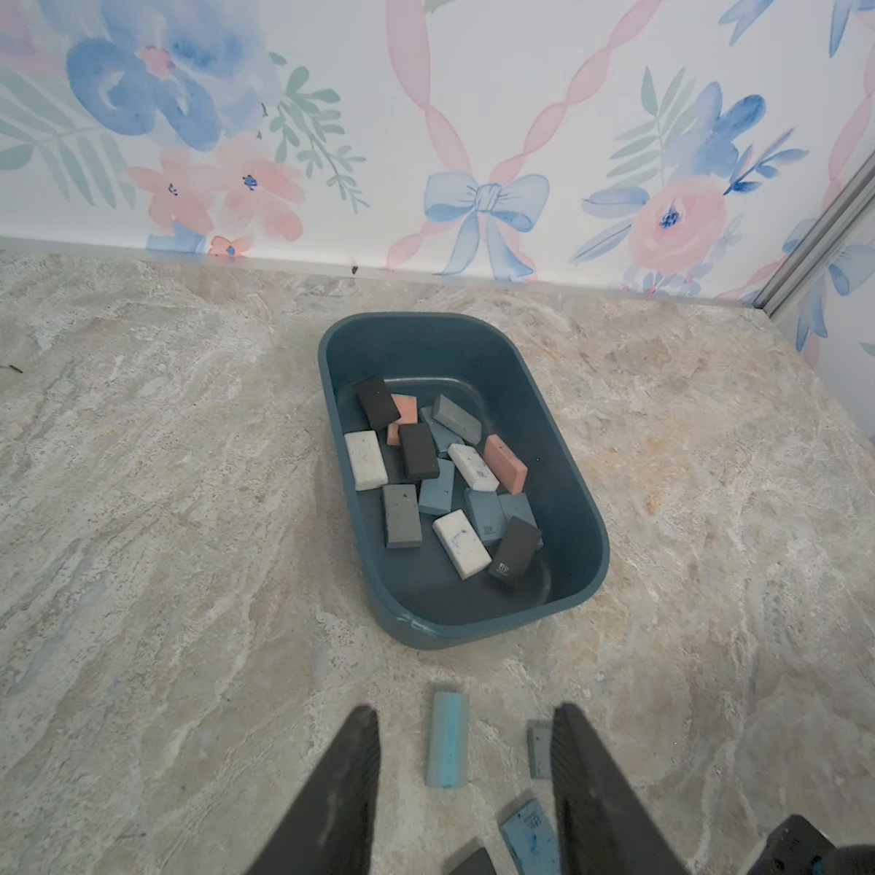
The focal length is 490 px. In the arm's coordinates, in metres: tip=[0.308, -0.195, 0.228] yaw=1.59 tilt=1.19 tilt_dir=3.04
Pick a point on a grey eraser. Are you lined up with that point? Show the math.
Grey eraser: pixel (398, 494)
Spot straight below the gripper: (353, 829)
Error right in the picture: about 0.004 m
Error up in the picture: about 0.185 m
Picture right, in the arm's axes = (cos(yaw), sin(yaw)) = (cos(1.59), sin(1.59)) = (-0.019, 1.000)
Picture up, in the arm's axes = (-sin(yaw), cos(yaw)) = (-1.000, -0.019)
Move = error right * picture right + error up * picture up = 0.004 * (-0.019, 1.000) + 0.185 * (-1.000, -0.019) = (-0.185, 0.000) m
New position = tip + move = (0.308, -0.195) + (-0.185, 0.000) = (0.123, -0.195) m
Length of the move = sqrt((-0.185)^2 + 0.000^2) = 0.185 m
Lined up (within 0.02 m)? 0.185 >= 0.02, so no
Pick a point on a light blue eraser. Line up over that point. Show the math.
Light blue eraser: pixel (446, 767)
Spot straight below the gripper: (353, 829)
Error right in the picture: about 0.045 m
Error up in the picture: about 0.025 m
Picture right, in the arm's axes = (cos(yaw), sin(yaw)) = (cos(1.59), sin(1.59)) = (-0.019, 1.000)
Picture up, in the arm's axes = (-sin(yaw), cos(yaw)) = (-1.000, -0.019)
Move = error right * picture right + error up * picture up = 0.045 * (-0.019, 1.000) + 0.025 * (-1.000, -0.019) = (-0.026, 0.045) m
New position = tip + move = (0.308, -0.195) + (-0.026, 0.045) = (0.282, -0.150) m
Length of the move = sqrt((-0.026)^2 + 0.045^2) = 0.052 m
Already lined up (within 0.02 m)? 0.052 >= 0.02, so no
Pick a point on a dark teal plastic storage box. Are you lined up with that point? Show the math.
Dark teal plastic storage box: pixel (432, 354)
Spot straight below the gripper: (353, 829)
Error right in the picture: about 0.018 m
Error up in the picture: about 0.314 m
Picture right, in the arm's axes = (cos(yaw), sin(yaw)) = (cos(1.59), sin(1.59)) = (-0.019, 1.000)
Picture up, in the arm's axes = (-sin(yaw), cos(yaw)) = (-1.000, -0.019)
Move = error right * picture right + error up * picture up = 0.018 * (-0.019, 1.000) + 0.314 * (-1.000, -0.019) = (-0.314, 0.012) m
New position = tip + move = (0.308, -0.195) + (-0.314, 0.012) = (-0.006, -0.183) m
Length of the move = sqrt((-0.314)^2 + 0.012^2) = 0.314 m
Lined up (within 0.02 m)? 0.314 >= 0.02, so no
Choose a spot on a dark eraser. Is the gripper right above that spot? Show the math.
Dark eraser: pixel (519, 539)
Spot straight below the gripper: (353, 829)
Error right in the picture: about 0.093 m
Error up in the picture: about 0.159 m
Picture right, in the arm's axes = (cos(yaw), sin(yaw)) = (cos(1.59), sin(1.59)) = (-0.019, 1.000)
Picture up, in the arm's axes = (-sin(yaw), cos(yaw)) = (-1.000, -0.019)
Move = error right * picture right + error up * picture up = 0.093 * (-0.019, 1.000) + 0.159 * (-1.000, -0.019) = (-0.161, 0.090) m
New position = tip + move = (0.308, -0.195) + (-0.161, 0.090) = (0.147, -0.105) m
Length of the move = sqrt((-0.161)^2 + 0.090^2) = 0.184 m
Lined up (within 0.02 m)? 0.184 >= 0.02, so no
